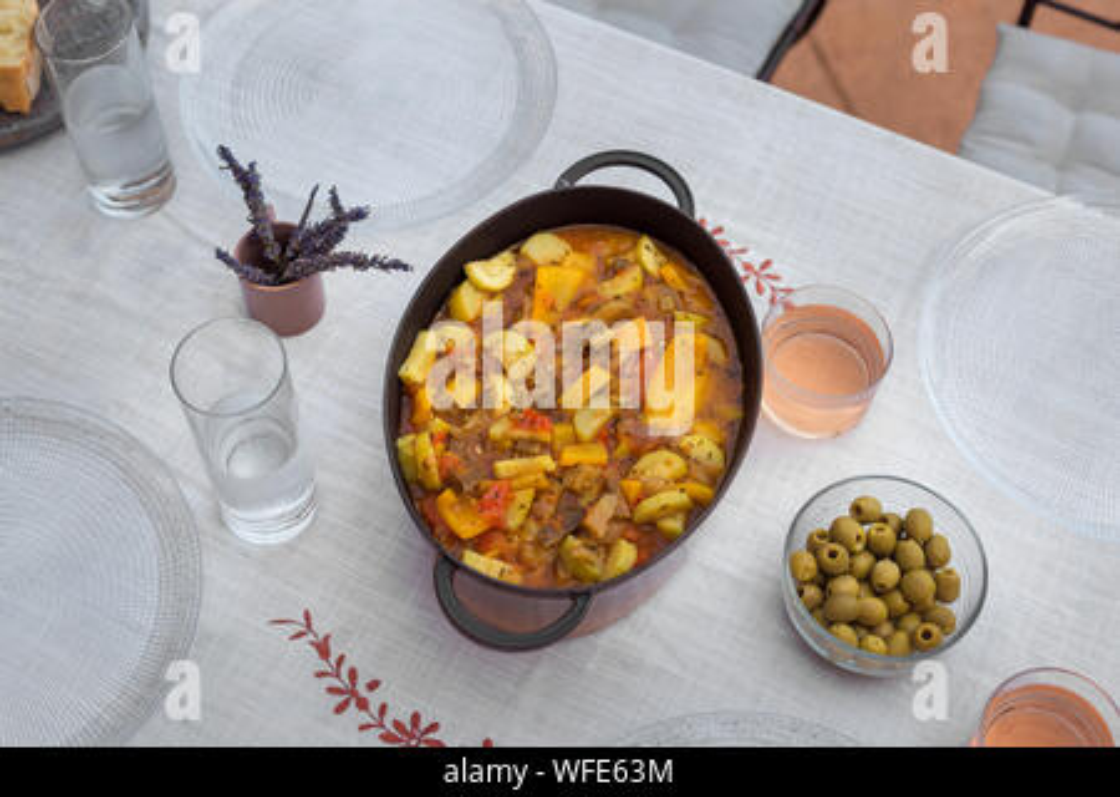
Test: the small glass bowl seen at <897, 504> width greater than 6 centimetres?

yes

How wide should I open the fingers to get around the glass of rose wine seen at <822, 359>? A rough figure will do. Spell it out.

eight centimetres

From this photo, how wide is the bowl of green olives seen at <882, 574>? A rough figure will do. Spell it out.

twelve centimetres

